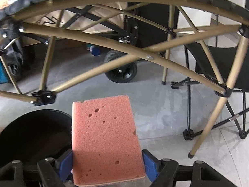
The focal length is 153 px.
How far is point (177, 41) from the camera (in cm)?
20.6
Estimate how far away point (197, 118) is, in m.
0.607
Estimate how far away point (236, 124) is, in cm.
46.0
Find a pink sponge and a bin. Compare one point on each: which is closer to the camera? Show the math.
Pink sponge: pixel (104, 142), depth ≈ 14.0 cm
Bin: pixel (30, 132), depth ≈ 33.9 cm
Compare the depths: 14.0 < 33.9
Answer: pink sponge
